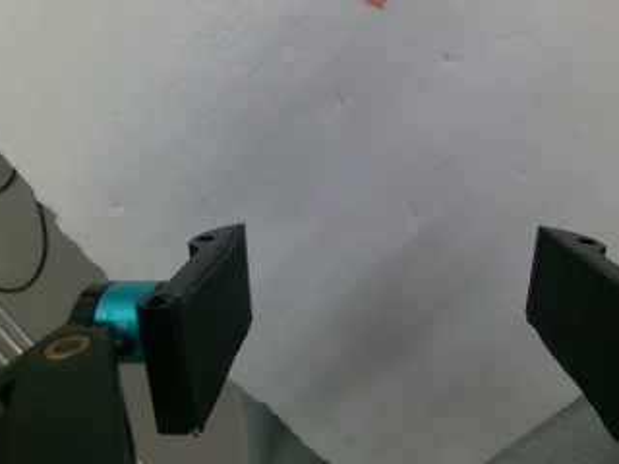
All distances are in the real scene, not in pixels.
Going straight from pixel column 49, row 51 to pixel column 505, row 136 covers 16.6 centimetres.
The z-distance from the camera to pixel column 505, row 136 is 13.0 centimetres.
From the lens, pixel column 351, row 80 is about 14.0 centimetres away.
Measured from the camera, pixel column 134, row 103 is 15.9 centimetres away.
By my estimate, pixel column 492, row 403 is 14.5 centimetres from the camera.
The camera sees pixel column 602, row 138 at a depth of 12.4 centimetres.
The vector from pixel column 492, row 403 to pixel column 134, row 103 has a length of 16.9 centimetres.
